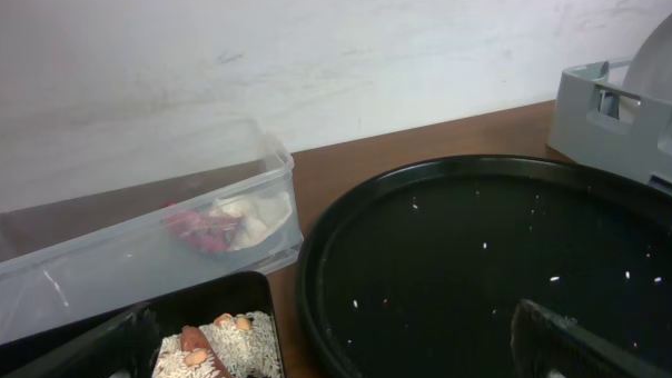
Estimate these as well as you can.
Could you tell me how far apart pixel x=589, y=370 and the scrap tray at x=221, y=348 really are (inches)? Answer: 10.9 in
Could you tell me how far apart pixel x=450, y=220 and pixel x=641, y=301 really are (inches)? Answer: 6.7 in
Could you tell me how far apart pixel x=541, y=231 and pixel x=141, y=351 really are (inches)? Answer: 14.2 in
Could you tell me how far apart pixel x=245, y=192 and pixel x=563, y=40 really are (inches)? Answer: 24.1 in
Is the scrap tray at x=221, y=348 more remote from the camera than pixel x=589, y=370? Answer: yes
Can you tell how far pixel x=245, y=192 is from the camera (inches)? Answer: 11.6 in
